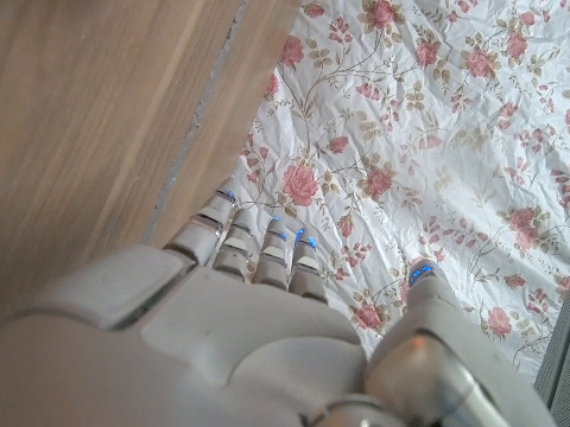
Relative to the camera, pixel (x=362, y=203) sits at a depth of 582 millimetres.
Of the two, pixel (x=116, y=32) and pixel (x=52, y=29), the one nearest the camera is pixel (x=52, y=29).
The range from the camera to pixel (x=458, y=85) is 568 millimetres.
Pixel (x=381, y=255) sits 566 millimetres from the camera.
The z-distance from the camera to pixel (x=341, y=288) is 565 millimetres.
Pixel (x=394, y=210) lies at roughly 582 millimetres from the camera.
